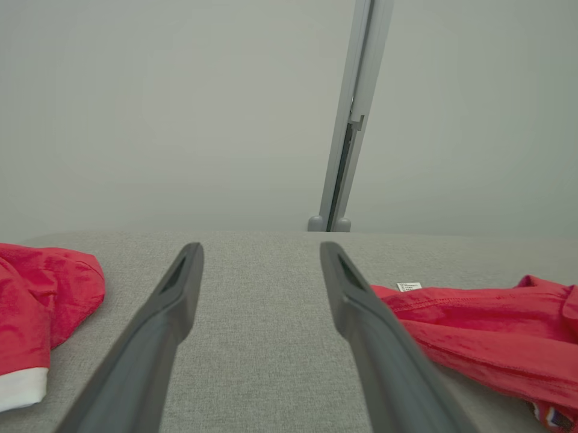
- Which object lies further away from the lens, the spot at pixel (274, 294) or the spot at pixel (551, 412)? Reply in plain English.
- The spot at pixel (274, 294), by depth.
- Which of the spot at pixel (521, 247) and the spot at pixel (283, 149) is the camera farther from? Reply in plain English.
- I'd go with the spot at pixel (283, 149).
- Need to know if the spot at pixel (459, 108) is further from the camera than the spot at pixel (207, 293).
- yes
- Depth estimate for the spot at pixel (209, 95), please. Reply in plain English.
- I'd say 25.7 in.
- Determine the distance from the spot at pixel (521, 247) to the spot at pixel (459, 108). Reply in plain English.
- 14.7 in or so.
